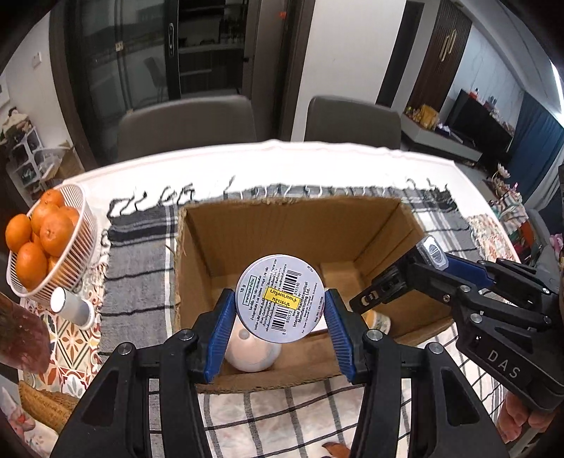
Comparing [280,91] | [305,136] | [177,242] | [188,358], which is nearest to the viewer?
[188,358]

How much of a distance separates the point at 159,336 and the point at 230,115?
48.5 centimetres

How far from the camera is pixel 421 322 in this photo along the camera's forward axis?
19.1 centimetres

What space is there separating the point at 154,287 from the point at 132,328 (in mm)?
71

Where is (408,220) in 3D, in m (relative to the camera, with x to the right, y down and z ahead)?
(0.141, -0.021, 0.208)

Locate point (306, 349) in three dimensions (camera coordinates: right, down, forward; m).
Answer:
(0.034, 0.140, 0.249)

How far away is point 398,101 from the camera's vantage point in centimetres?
208.2

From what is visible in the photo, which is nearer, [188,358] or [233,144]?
[188,358]

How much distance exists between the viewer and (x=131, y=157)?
1.437ft

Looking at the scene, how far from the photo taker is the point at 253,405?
0.206 m

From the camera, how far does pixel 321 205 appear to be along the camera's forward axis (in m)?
0.201

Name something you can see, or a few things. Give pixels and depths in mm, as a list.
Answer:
- round tin [279, 298]: 110 mm
- cardboard box [282, 226]: 218 mm

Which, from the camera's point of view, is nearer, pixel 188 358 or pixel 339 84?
pixel 188 358

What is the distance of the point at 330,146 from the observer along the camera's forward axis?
536 mm

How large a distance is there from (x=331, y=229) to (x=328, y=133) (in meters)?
0.452

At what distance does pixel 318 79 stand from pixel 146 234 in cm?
130.1

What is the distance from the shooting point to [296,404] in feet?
0.695

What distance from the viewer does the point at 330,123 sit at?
557 millimetres
